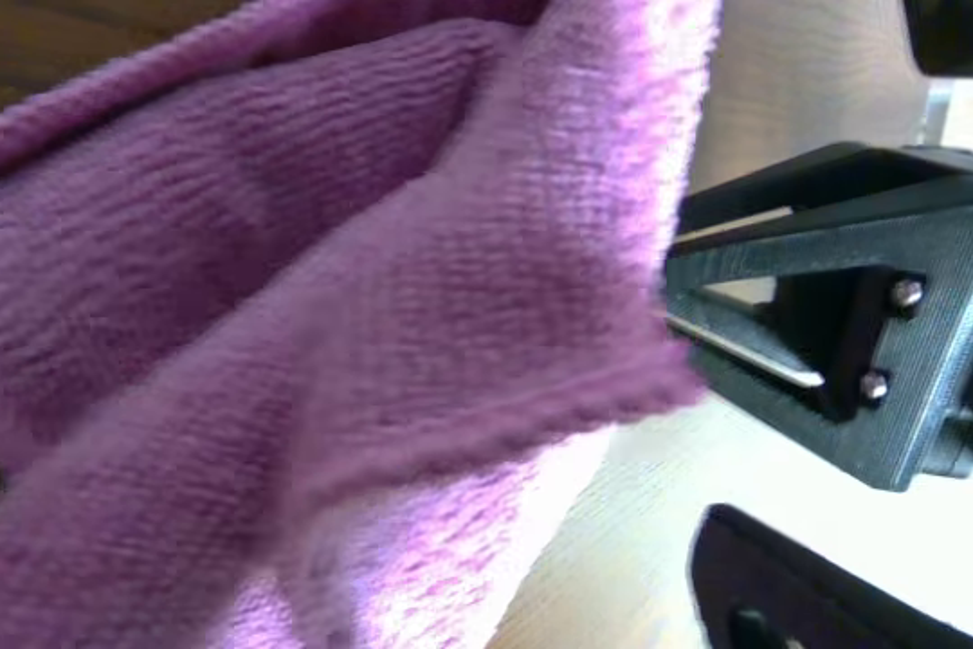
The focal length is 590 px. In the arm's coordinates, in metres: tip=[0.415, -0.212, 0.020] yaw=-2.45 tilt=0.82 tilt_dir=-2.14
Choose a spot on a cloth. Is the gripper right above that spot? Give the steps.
Cloth: at (177, 267)
Spot straight below the gripper: (291, 465)
Offset right in the picture ~ -0.023 m
Offset up in the picture ~ 0.043 m
Picture right, in the arm's axes = (cos(yaw), sin(yaw)) = (cos(-2.45), sin(-2.45)) = (-0.770, -0.638)
Picture up, in the arm's axes = (-sin(yaw), cos(yaw)) = (0.638, -0.770)
Move = offset right * picture right + offset up * picture up = -0.023 * (-0.770, -0.638) + 0.043 * (0.638, -0.770) = (0.045, -0.018) m
New position = tip + move = (0.415, -0.212) + (0.045, -0.018) = (0.460, -0.230) m
Distance to move = sqrt(0.045**2 + (-0.018)**2) = 0.048 m
Lined up (within 0.02 m)? 0.048 >= 0.02, so no
